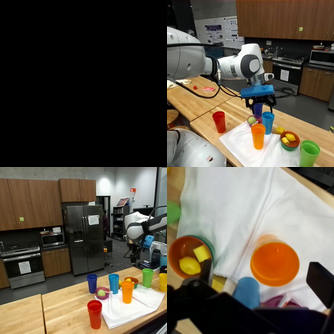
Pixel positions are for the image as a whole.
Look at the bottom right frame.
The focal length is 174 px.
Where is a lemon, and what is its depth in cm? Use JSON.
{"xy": [189, 266], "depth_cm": 44.9}
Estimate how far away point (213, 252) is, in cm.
44.4
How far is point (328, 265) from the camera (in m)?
0.446
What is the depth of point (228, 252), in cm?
46.2
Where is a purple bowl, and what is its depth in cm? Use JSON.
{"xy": [275, 301], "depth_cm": 46.3}
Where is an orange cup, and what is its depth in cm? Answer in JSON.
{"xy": [274, 264], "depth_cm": 35.4}
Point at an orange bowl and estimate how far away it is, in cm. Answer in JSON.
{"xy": [176, 253], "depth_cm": 47.5}
